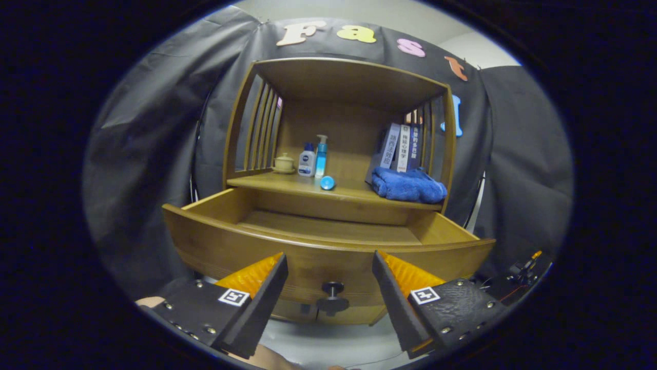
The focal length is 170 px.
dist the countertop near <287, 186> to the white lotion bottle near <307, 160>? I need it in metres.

0.247 metres

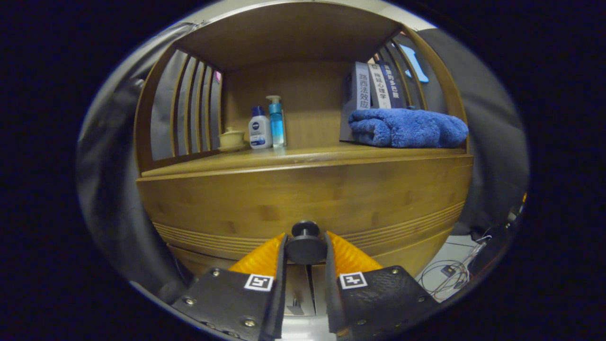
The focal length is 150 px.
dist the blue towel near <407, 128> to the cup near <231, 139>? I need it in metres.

0.401 metres

